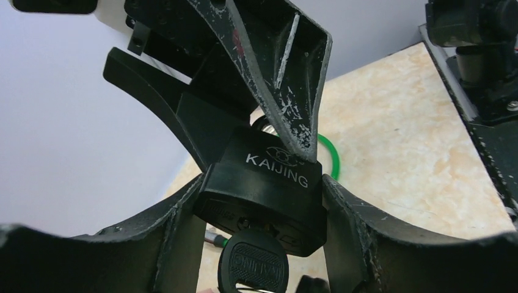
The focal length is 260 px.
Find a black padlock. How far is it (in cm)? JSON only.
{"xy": [261, 186], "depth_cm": 10.7}
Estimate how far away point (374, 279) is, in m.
0.071
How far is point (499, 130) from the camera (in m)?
0.327
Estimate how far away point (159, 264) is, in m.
0.076
